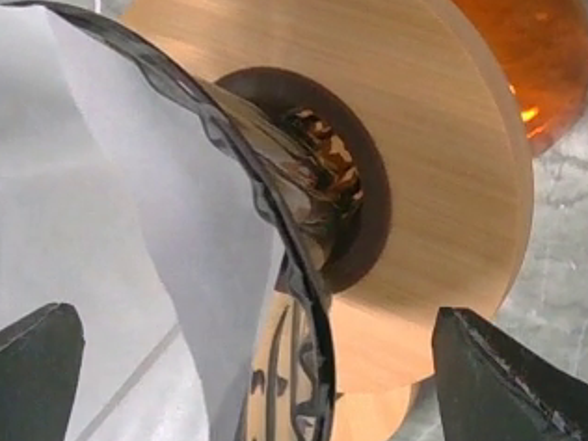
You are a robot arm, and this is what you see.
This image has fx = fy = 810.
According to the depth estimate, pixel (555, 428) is 8.6 centimeters from the camera.
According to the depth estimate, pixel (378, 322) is 20.2 centimeters from the camera.
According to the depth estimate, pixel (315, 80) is 18.5 centimeters from the camera.
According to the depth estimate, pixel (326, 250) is 19.6 centimeters from the camera.
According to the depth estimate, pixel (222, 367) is 10.9 centimeters from the camera.
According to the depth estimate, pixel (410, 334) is 19.9 centimeters from the camera.
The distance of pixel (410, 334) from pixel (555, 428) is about 11.3 centimeters.
